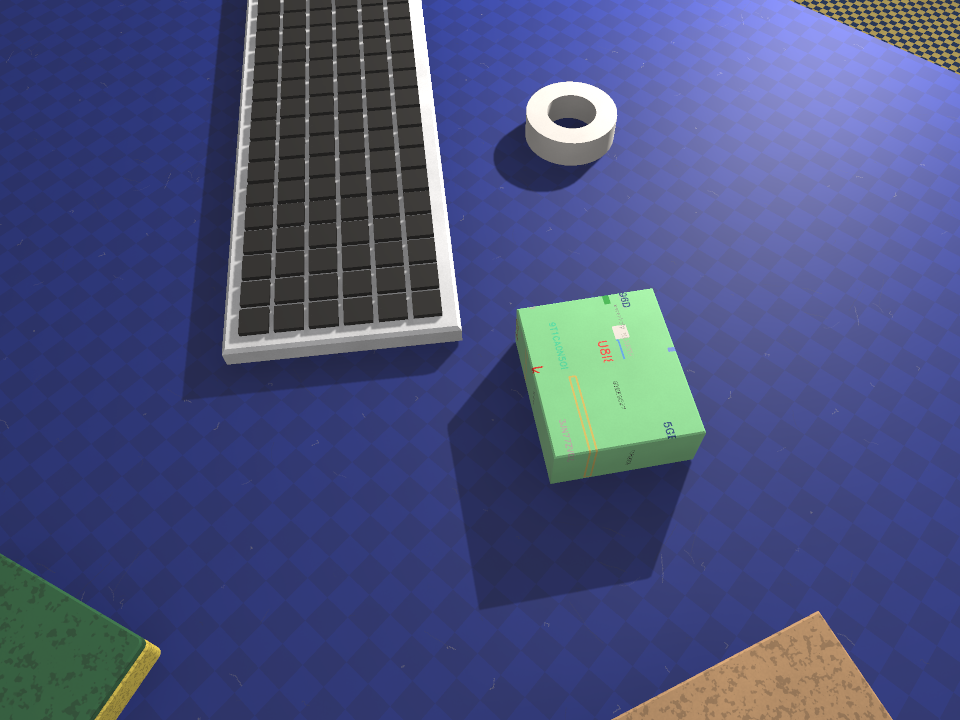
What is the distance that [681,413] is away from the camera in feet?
1.24

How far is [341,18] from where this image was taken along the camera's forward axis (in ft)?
1.87

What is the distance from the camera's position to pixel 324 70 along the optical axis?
1.770 feet

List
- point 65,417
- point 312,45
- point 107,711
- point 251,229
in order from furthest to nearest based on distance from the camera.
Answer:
1. point 312,45
2. point 251,229
3. point 65,417
4. point 107,711

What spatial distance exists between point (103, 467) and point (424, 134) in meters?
0.28

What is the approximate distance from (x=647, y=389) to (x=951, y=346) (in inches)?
7.30

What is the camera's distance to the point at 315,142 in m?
0.50

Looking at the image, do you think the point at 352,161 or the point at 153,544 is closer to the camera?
the point at 153,544

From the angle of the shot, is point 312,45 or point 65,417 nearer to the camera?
point 65,417

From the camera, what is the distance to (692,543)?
1.235 ft

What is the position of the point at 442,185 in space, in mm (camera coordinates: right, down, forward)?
(-23, -108, 486)

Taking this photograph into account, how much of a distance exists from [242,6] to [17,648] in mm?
482

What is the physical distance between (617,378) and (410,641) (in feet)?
0.52

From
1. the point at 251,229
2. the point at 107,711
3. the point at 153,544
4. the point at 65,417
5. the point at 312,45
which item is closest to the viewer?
the point at 107,711

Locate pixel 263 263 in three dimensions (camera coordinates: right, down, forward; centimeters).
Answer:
(-12.4, -5.5, 45.0)

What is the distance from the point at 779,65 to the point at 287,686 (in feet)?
1.68

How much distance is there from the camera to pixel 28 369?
17.09 inches

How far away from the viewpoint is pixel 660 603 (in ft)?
1.19

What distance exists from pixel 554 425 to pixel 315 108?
28.3 centimetres

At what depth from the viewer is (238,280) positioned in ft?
1.47

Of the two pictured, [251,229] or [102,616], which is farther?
[251,229]

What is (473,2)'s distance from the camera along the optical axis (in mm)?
606

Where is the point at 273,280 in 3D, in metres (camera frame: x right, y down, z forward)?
(-0.118, -0.045, 0.447)
